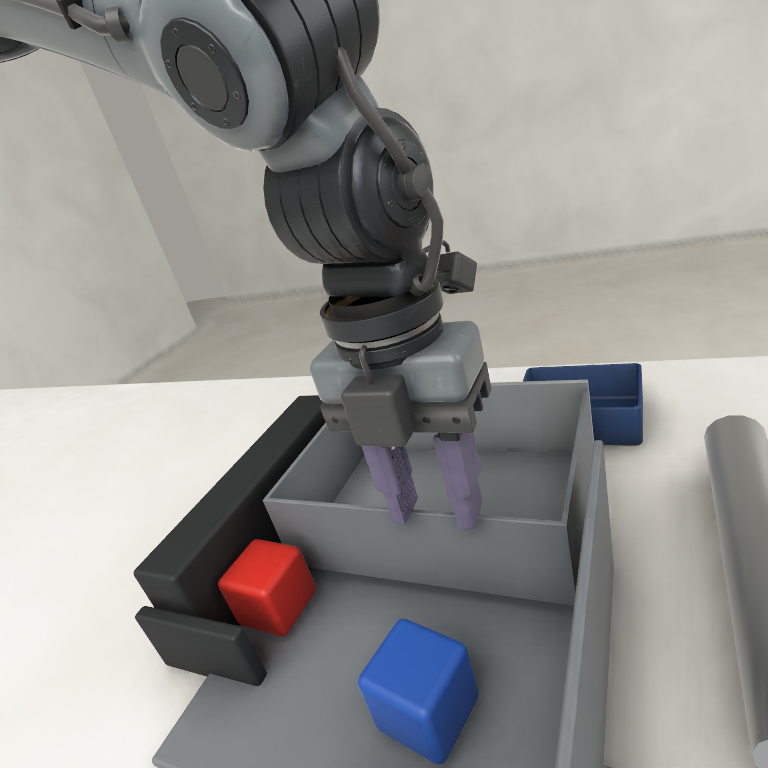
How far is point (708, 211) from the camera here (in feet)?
10.199

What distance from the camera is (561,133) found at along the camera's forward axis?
3.185 m

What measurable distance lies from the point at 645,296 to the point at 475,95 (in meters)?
1.586

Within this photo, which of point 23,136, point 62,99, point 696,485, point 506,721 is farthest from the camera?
point 62,99

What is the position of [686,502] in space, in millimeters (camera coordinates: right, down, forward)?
(252, 99, 454)

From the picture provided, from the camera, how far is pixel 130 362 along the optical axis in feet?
12.008

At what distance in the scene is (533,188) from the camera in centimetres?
339.5

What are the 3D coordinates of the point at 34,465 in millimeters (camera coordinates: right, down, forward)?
(-544, 127, 847)

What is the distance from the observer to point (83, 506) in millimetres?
698

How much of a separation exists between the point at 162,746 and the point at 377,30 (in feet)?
1.477

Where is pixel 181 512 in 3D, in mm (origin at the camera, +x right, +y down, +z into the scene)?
(-234, 149, 630)

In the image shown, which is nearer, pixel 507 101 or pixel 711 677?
pixel 711 677

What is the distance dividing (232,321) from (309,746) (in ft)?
13.400

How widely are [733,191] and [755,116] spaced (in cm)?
37.5

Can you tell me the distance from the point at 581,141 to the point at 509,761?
136.25 inches

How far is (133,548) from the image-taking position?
1.942 feet

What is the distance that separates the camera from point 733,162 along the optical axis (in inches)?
116.13

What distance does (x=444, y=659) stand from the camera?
0.318m

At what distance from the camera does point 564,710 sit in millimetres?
219

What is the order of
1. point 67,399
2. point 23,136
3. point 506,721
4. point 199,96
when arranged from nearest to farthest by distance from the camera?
point 199,96 → point 506,721 → point 67,399 → point 23,136

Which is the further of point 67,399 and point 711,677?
point 67,399

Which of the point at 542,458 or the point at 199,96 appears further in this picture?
the point at 542,458

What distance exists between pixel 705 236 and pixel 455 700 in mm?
3557
